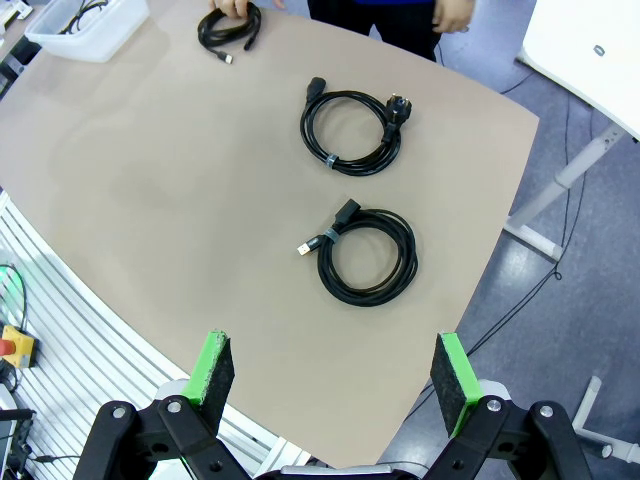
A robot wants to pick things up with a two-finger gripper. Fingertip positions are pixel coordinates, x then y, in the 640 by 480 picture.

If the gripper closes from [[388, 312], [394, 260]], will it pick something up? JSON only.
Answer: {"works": false, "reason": "finger_hits_object"}

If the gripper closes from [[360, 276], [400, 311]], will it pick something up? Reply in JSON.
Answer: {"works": true}

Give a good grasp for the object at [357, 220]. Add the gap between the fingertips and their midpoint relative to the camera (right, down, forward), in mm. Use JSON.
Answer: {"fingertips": [[387, 259], [423, 264]], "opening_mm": 46, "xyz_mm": [104, 17, 442]}

